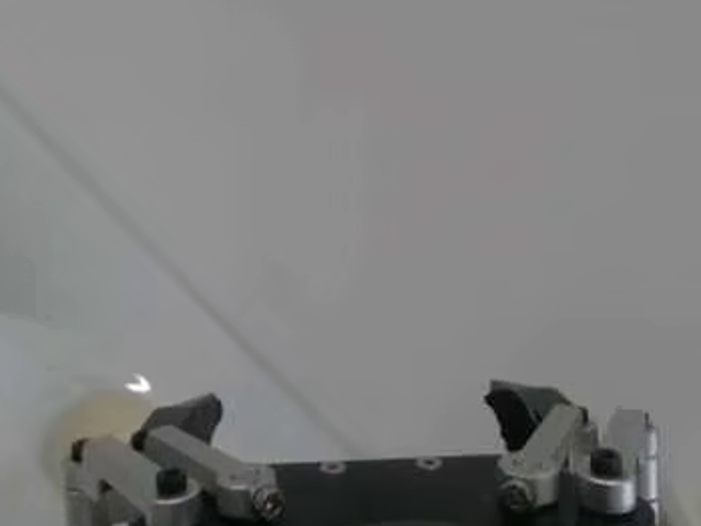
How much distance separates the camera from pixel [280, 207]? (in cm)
approx. 63.3 centimeters
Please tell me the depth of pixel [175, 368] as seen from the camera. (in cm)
approx. 55.7 centimeters
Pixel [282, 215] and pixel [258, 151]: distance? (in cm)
approx. 6.5 centimeters
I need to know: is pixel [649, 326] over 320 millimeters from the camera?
yes
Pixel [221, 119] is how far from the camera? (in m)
approx. 0.621 meters
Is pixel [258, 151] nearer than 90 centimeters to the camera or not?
yes
